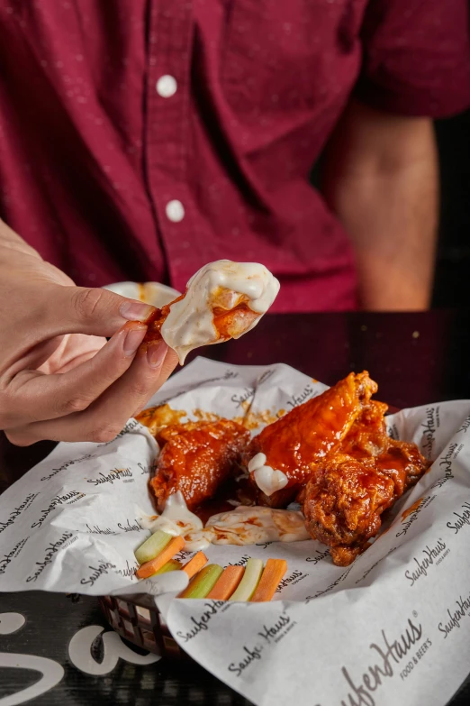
The estimate for the length of the chicken wing at pixel column 305, row 439 is one hundred two millimetres.
The camera is separated from the carrot stick at pixel column 160, row 558 by six hundred forty-four millimetres.
The celery stick at pixel column 203, row 582 is roughly twelve millimetres across.
Given the celery stick at pixel column 203, row 582 and the chicken wing at pixel column 305, row 439, the farther one from the lens is the chicken wing.
